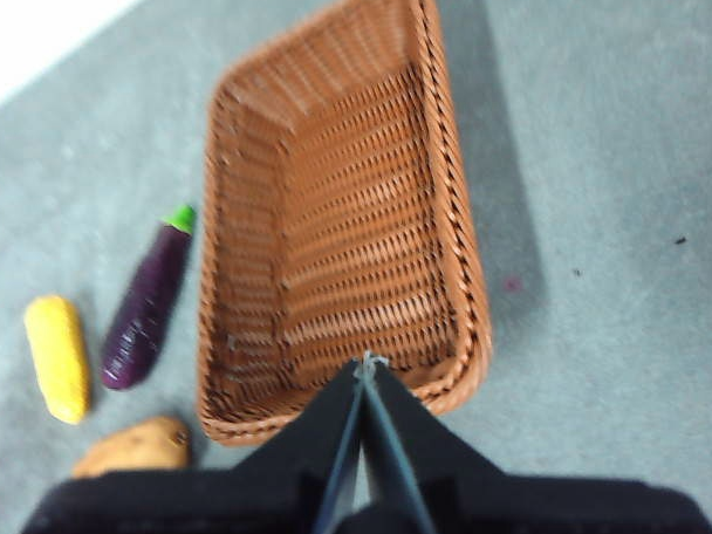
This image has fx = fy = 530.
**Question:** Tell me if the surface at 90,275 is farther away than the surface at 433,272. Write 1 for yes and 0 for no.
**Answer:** 1

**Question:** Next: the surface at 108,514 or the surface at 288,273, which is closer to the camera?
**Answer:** the surface at 108,514

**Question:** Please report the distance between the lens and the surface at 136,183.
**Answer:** approx. 55.5 centimetres

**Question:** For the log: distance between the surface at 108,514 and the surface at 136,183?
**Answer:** approx. 55.4 centimetres

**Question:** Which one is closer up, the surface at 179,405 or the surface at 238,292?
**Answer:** the surface at 238,292

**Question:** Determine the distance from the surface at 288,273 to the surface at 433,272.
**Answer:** approx. 11.4 centimetres

